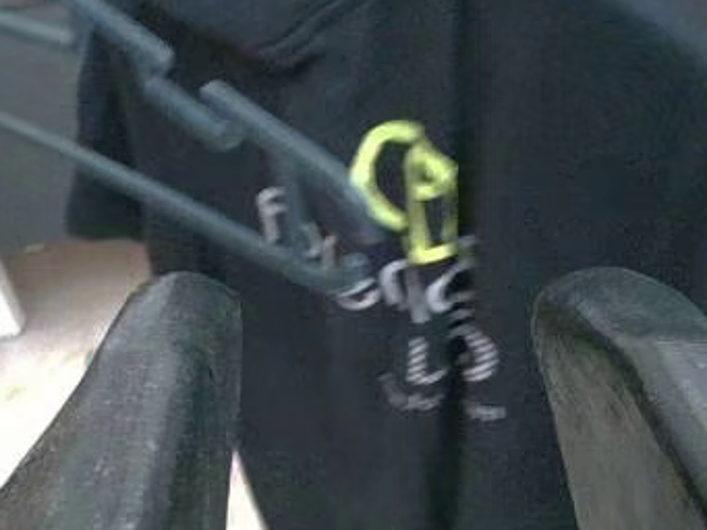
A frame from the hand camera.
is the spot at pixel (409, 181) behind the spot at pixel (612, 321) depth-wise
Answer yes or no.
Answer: yes
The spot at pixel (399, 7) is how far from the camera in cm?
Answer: 32.4 centimeters
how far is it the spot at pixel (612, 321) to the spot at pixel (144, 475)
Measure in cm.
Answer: 4.6 centimeters
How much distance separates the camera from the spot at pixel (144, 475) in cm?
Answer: 6.1 centimeters
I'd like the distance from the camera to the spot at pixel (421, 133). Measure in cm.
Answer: 35.0 centimeters
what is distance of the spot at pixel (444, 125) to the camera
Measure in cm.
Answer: 34.3 centimeters
